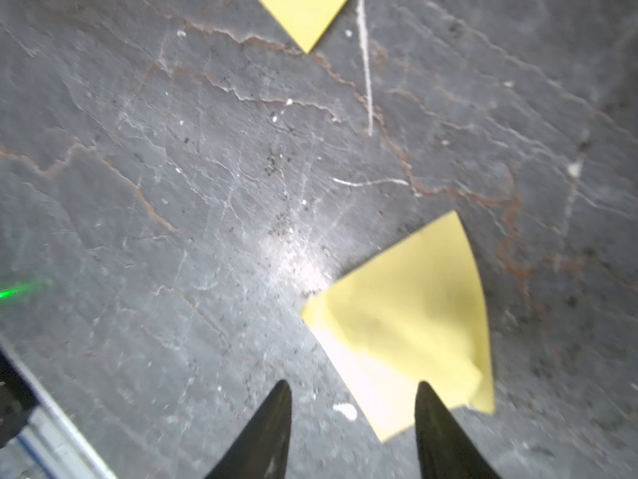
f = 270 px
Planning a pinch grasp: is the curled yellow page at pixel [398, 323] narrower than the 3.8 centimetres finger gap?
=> No
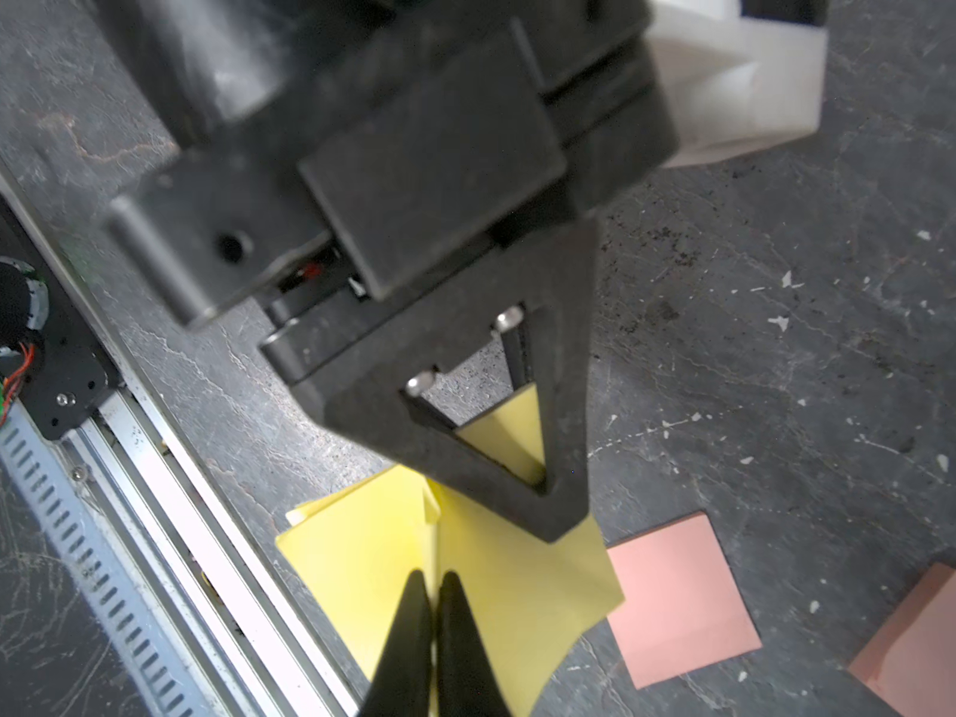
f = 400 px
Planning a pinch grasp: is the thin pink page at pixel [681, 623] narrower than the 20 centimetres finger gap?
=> Yes
